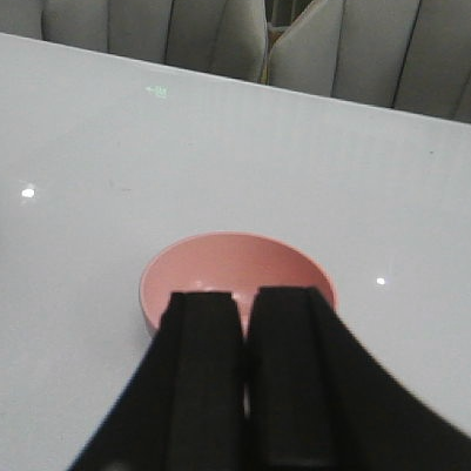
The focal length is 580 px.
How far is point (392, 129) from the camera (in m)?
0.811
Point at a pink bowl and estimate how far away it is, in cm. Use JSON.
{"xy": [236, 262], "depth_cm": 44.8}
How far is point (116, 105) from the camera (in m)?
0.809
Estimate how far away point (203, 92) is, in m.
0.881
